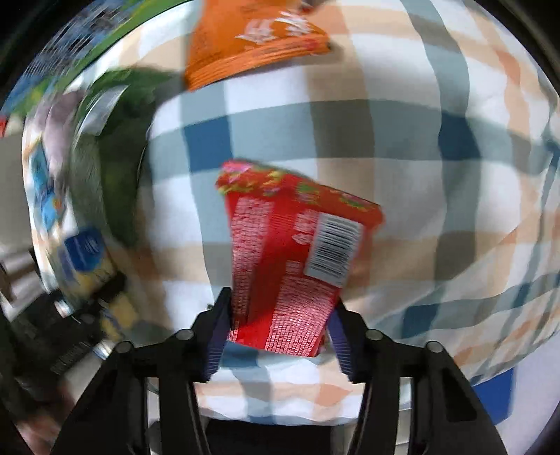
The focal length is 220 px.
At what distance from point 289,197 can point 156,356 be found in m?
0.081

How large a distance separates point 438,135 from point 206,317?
0.424ft

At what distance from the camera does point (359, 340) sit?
71mm

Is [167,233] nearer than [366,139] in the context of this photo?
No

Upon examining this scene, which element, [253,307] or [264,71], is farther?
[253,307]

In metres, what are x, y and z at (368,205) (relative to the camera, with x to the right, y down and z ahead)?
(0.038, -0.013, 0.087)

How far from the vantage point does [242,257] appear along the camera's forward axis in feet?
0.316

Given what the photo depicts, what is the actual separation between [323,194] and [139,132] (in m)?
0.102

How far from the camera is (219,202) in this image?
0.322ft

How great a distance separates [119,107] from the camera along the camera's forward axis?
0.260 feet

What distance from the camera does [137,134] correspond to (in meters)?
0.090

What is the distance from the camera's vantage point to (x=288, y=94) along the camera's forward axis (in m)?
0.075

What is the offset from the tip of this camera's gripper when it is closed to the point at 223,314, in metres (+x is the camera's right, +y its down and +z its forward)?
(-0.027, -0.001, -0.037)

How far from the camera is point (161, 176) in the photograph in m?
0.098

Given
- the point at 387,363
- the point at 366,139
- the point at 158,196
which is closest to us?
the point at 387,363

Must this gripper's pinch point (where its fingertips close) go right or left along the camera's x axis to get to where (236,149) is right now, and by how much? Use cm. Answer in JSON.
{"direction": "left", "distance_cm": 2.0}

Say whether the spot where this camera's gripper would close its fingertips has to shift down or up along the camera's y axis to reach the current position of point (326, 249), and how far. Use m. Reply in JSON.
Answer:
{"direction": "up", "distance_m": 0.031}

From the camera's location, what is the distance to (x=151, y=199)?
103 mm

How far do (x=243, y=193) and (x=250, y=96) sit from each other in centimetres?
4.4

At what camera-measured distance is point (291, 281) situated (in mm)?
96

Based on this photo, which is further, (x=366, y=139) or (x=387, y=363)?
(x=366, y=139)

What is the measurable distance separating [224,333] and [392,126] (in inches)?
4.53

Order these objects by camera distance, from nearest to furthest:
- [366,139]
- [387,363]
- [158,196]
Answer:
[387,363], [366,139], [158,196]

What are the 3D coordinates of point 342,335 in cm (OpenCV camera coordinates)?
(2.5, 4.0, 7.8)

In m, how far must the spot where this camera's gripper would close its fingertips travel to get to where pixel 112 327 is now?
0.151

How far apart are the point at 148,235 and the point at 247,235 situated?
66 mm

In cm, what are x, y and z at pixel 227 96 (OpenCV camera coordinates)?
(-2.3, -6.2, 7.9)
